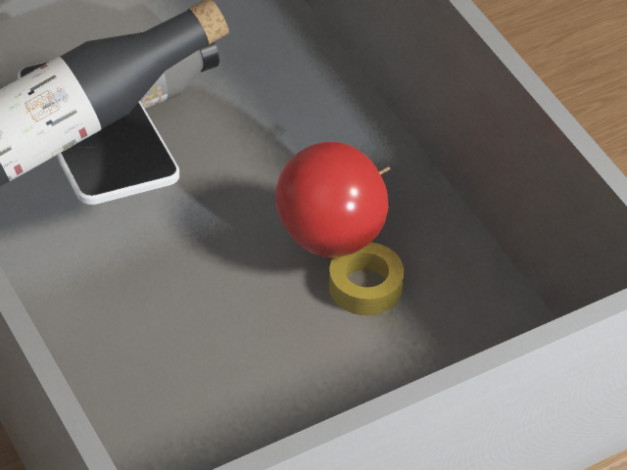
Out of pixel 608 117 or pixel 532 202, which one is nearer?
pixel 532 202

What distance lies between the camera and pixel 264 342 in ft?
4.485

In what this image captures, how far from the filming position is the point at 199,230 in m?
1.434

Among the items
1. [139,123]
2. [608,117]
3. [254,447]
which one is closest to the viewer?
[254,447]

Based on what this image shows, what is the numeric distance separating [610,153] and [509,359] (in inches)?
15.34

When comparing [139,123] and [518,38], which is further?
[518,38]

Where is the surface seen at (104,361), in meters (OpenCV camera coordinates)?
(-0.146, 0.089, 1.353)

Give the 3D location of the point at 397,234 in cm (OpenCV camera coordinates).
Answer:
(6.2, 0.0, 143.5)

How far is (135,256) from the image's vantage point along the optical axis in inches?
55.76

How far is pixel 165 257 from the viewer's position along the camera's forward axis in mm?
1416

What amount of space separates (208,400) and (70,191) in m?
0.222

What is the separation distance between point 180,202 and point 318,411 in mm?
217

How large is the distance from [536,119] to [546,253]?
0.109m

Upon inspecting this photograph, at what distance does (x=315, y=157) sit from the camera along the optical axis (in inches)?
53.28

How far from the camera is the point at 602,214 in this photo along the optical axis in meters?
1.268

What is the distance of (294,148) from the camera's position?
1491 millimetres

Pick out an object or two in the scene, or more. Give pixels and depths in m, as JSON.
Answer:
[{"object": "bottle", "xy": [94, 87], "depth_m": 1.359}]

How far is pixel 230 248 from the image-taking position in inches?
56.03
